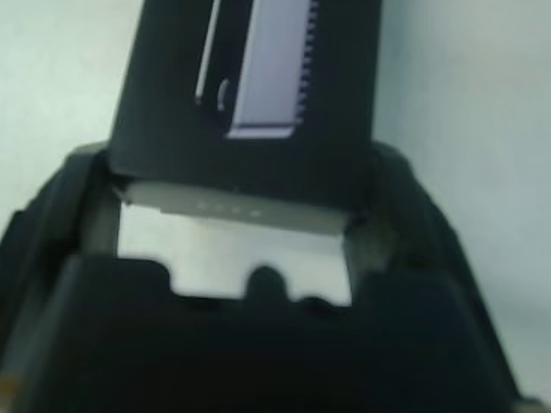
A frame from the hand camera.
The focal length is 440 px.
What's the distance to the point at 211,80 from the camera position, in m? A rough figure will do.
0.10
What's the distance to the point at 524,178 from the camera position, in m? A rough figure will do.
0.16
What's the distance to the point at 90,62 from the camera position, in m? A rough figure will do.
0.16
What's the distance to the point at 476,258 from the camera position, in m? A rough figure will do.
0.16
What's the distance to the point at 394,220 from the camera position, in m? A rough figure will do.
0.09
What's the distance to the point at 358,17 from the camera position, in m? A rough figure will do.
0.10
